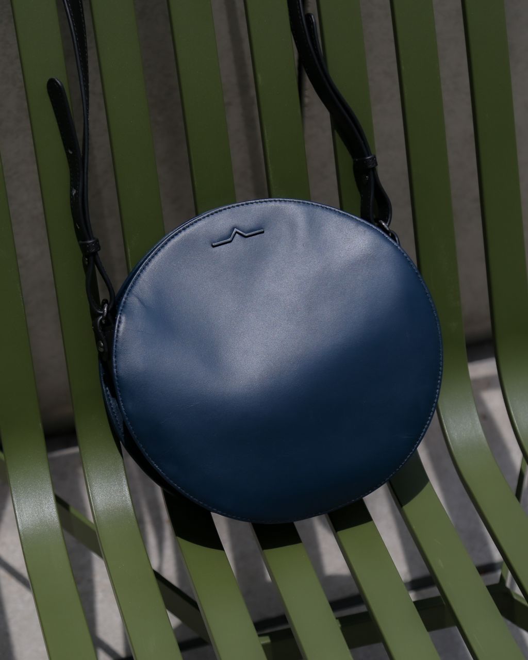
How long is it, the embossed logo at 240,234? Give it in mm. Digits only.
33
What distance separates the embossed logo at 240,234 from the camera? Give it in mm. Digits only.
648
